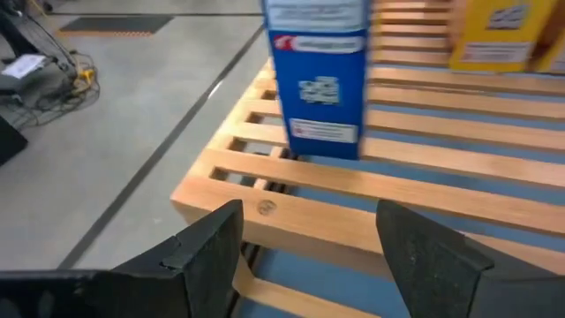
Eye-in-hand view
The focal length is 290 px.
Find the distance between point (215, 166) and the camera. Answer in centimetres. 17 cm
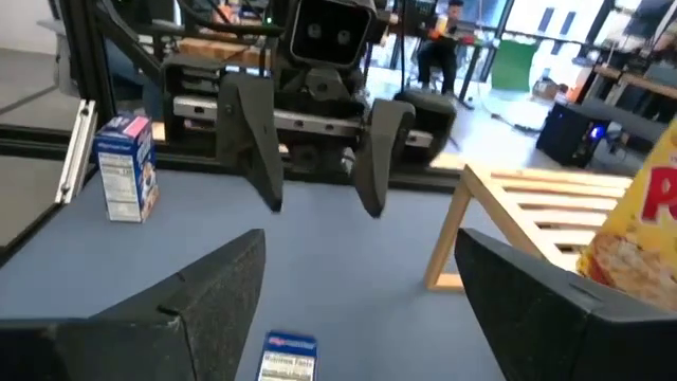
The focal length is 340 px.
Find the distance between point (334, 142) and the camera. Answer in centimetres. 23 cm
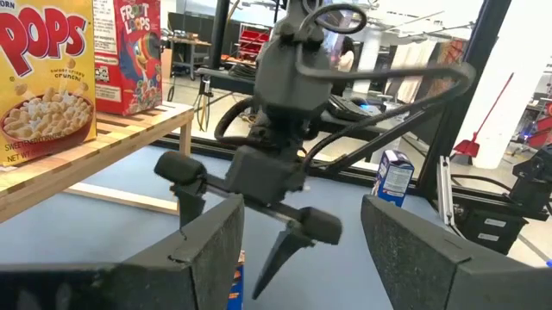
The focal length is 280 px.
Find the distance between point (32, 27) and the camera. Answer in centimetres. 16 cm
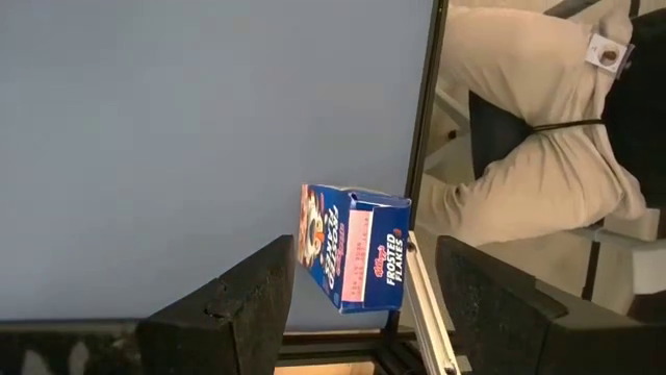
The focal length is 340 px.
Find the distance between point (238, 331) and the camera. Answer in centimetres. 6 cm
